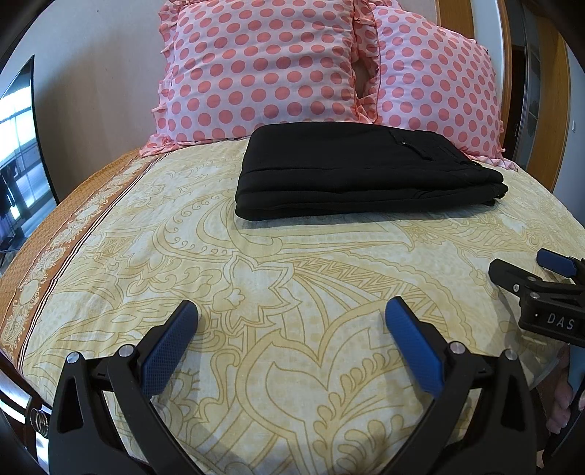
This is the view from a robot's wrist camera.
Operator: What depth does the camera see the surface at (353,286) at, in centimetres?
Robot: Estimated at 12.5cm.
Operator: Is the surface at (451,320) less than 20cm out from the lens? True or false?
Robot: True
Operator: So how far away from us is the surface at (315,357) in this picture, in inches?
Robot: Depth: 3.7in.
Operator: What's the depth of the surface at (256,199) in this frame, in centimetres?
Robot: The camera is 16.4cm from the surface at (256,199).
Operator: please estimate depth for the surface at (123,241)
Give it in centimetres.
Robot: Depth: 16.1cm.
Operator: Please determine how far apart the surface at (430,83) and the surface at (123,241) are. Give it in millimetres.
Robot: Roughly 569mm in a straight line.
